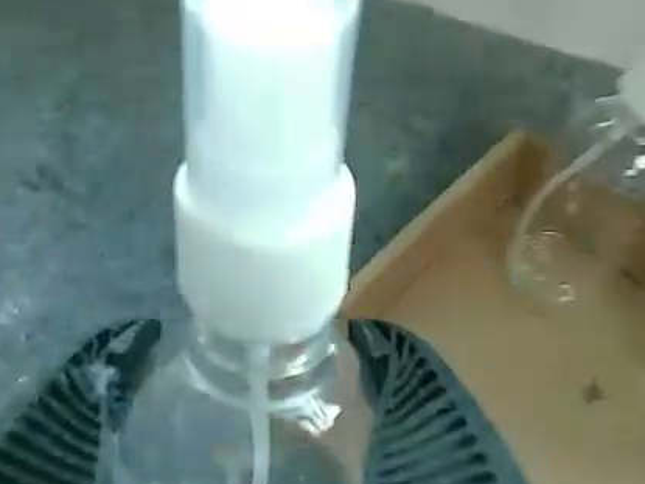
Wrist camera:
Depth to point column 418, row 358, please.
1: 20 centimetres
2: 11 centimetres
2
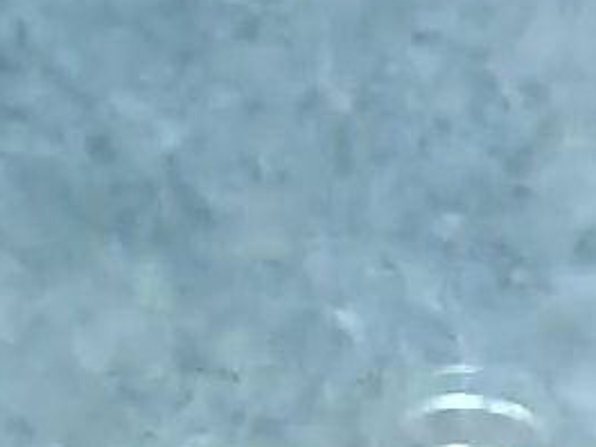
Depth to point column 427, row 244, please.
1: 26 centimetres
2: 14 centimetres
3: 49 centimetres
4: 94 centimetres
2
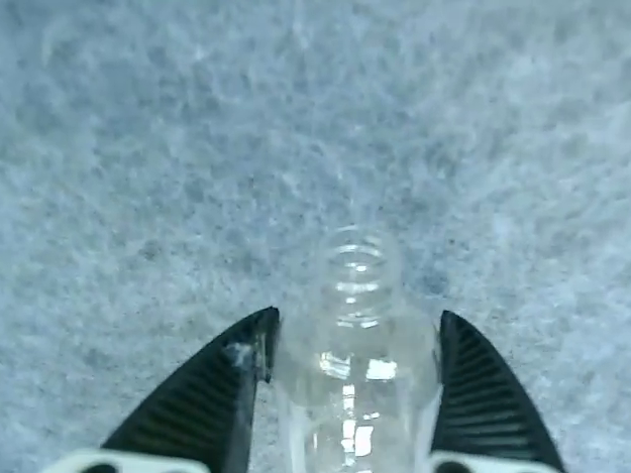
Depth to point column 603, row 320, please.
1: 41 centimetres
2: 22 centimetres
3: 12 centimetres
4: 6 centimetres
3
